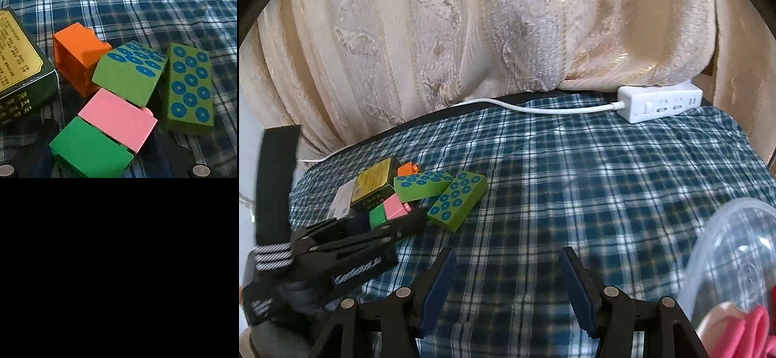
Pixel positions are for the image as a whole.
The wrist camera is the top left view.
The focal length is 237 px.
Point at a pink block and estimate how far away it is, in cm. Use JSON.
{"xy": [120, 122], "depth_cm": 10.3}
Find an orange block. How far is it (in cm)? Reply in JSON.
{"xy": [78, 60], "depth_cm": 12.7}
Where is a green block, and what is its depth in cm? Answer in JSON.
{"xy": [89, 152], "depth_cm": 9.4}
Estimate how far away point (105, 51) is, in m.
0.132
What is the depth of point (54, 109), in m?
0.140
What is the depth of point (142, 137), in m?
0.099
